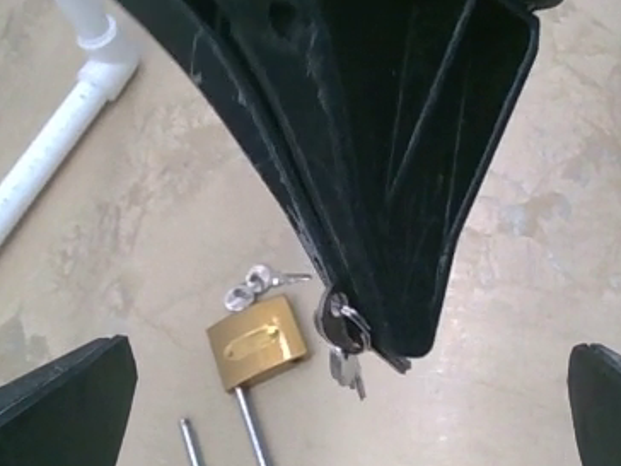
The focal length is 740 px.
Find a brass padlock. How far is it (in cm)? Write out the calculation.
Position in the image: (256, 342)
Edge pixels: (216, 360), (298, 325)
Size in pixels = sqrt((298 - 216)^2 + (360 - 325)^2) = 89 px
Physical size: about 5.6 cm
Depth = focal length * physical size / size in pixels = 740 * 5.6 / 89 = 46.6 cm
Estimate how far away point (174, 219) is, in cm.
53.0
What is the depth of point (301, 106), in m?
0.13
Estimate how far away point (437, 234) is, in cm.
16.3
